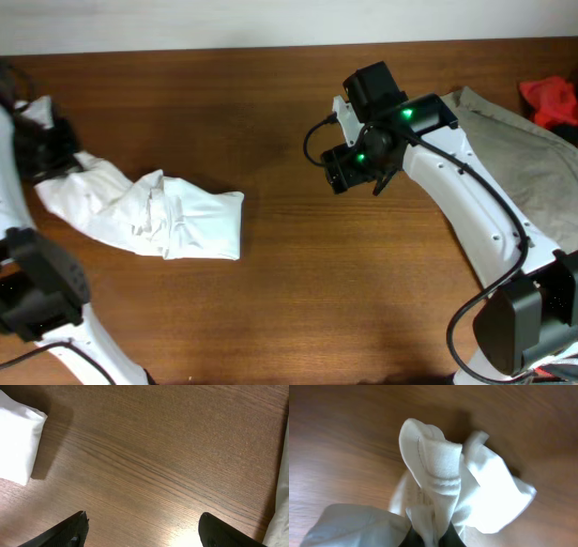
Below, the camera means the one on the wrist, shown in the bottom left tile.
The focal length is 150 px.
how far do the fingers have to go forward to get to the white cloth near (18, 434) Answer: About 165 mm
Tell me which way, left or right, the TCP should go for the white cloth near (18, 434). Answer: Left
